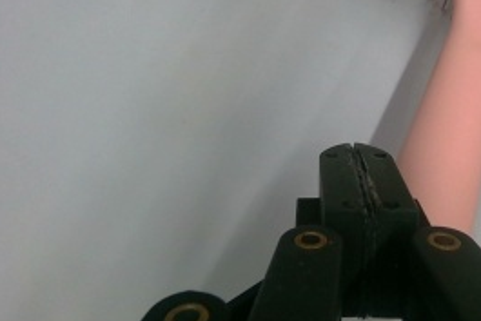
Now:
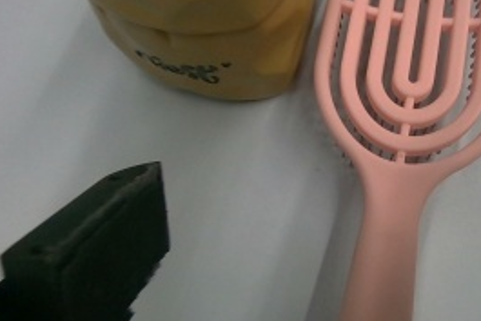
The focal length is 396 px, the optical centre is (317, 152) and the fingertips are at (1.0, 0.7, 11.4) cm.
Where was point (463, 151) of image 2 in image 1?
out of view
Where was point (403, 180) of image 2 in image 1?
out of view
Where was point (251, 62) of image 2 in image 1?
out of view
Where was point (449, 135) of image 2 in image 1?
out of view
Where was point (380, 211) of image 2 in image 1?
[471, 22]
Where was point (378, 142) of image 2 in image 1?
out of view
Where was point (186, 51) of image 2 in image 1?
out of view
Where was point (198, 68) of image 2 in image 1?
out of view
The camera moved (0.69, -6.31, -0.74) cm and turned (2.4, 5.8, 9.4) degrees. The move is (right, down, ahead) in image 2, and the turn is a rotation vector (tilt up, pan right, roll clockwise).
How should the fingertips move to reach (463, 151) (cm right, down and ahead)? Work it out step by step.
Match in image 1: out of view, so can't triangulate
Estimated depth: about 13.7 cm
Right of the camera = (x - centre x) * depth / focal length = (463 - 317) * 13.7 / 396 = 5.1 cm
Down from the camera = (y - centre y) * depth / focal length = (151 - 152) * 13.7 / 396 = 0.0 cm
From the fingertips = (right, down, depth) - fingertips = (5.1, 0.0, 13.7) - (1.0, 0.7, 11.4) = (4.1, -0.7, 2.3) cm
Between the fingers? no
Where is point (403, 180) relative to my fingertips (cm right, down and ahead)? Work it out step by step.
Match in image 1: out of view, so can't triangulate
Estimated depth: about 14.2 cm
Right of the camera = (x - centre x) * depth / focal length = (403 - 317) * 14.2 / 396 = 3.1 cm
Down from the camera = (y - centre y) * depth / focal length = (180 - 152) * 14.2 / 396 = 1.0 cm
From the fingertips = (right, down, depth) - fingertips = (3.1, 1.0, 14.2) - (1.0, 0.7, 11.4) = (2.1, 0.3, 2.8) cm
Between the fingers? no
